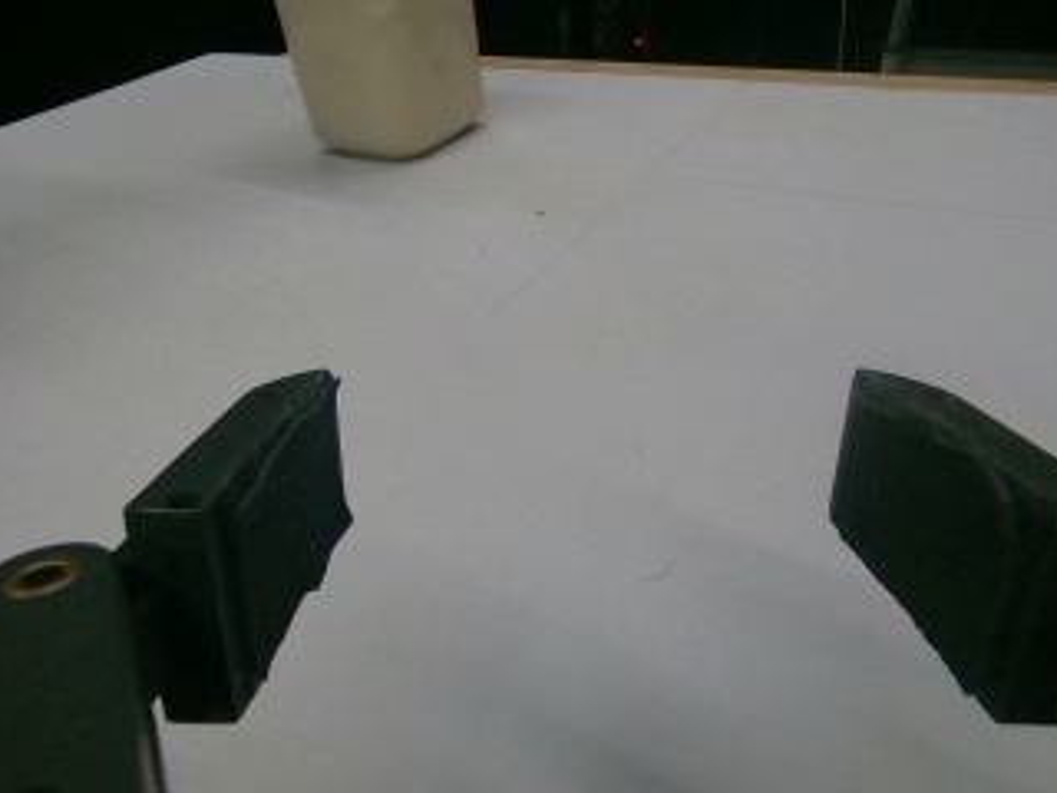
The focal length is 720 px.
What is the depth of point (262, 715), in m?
0.147
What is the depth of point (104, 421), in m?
0.229
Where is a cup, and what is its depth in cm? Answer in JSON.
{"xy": [384, 74], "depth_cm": 35.1}
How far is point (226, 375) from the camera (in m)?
0.243
